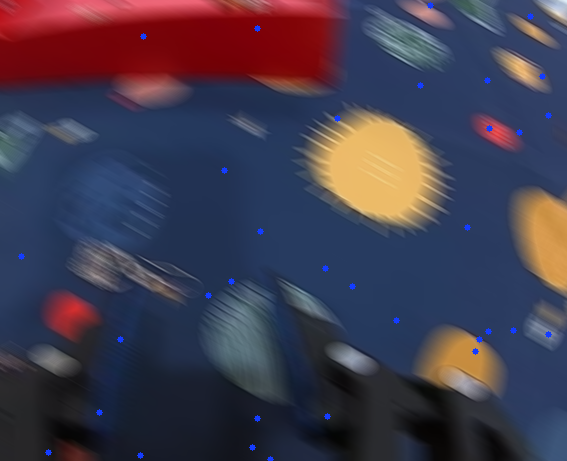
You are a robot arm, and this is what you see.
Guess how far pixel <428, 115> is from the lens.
approximately 20.6 cm

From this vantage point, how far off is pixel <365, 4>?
approximately 26.3 cm

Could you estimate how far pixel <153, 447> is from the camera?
approximately 12.6 cm

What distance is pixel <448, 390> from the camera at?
approximately 7.7 cm

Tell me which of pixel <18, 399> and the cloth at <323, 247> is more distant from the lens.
the cloth at <323, 247>

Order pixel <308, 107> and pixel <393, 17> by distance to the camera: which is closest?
pixel <308, 107>

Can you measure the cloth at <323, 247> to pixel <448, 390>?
approximately 9.8 cm

